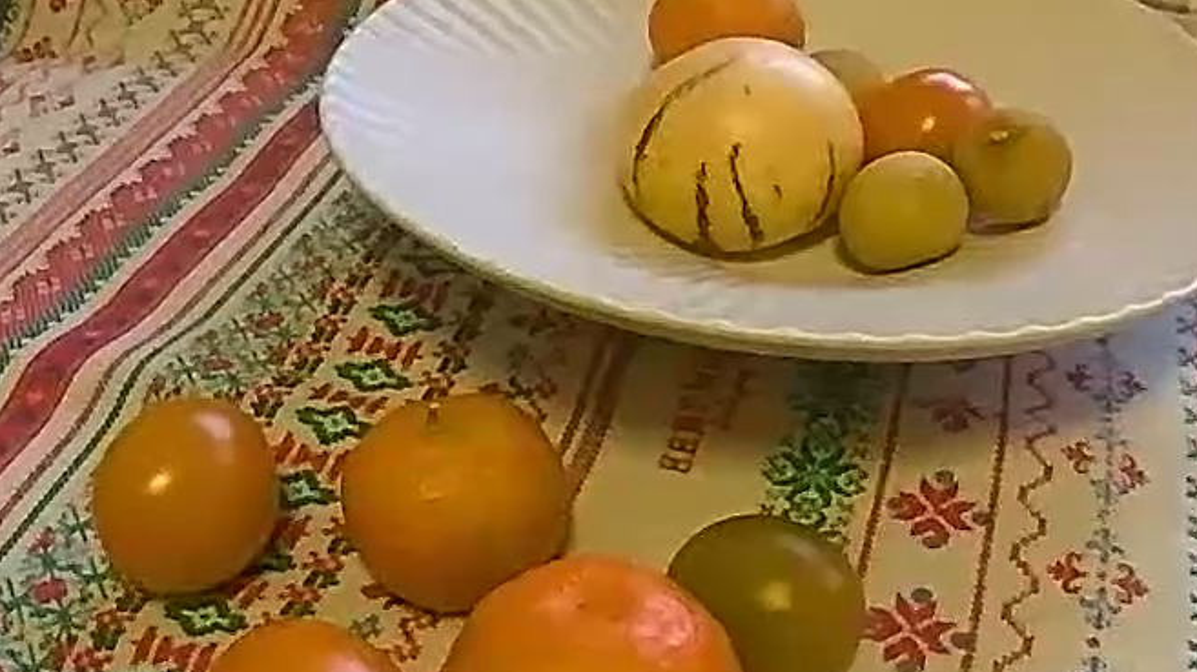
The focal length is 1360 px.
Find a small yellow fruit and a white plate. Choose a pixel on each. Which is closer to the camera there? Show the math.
Small yellow fruit: at (740, 139), depth ≈ 27.2 cm
White plate: at (476, 97), depth ≈ 31.3 cm
Depths: 27.2 < 31.3
Closer: small yellow fruit
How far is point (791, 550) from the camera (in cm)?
20.4
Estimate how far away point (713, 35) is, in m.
0.309
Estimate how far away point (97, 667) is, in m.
0.229
